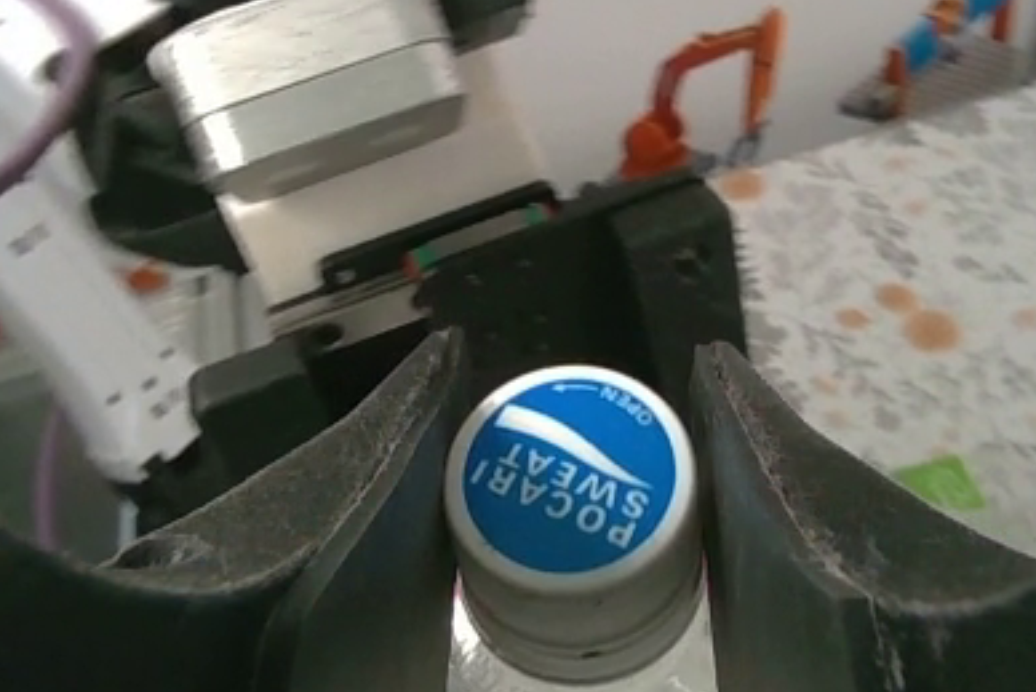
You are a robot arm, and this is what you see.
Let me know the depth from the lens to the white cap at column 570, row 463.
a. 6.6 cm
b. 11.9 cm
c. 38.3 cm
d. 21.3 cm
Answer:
b
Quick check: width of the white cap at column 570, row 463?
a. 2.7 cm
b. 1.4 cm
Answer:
a
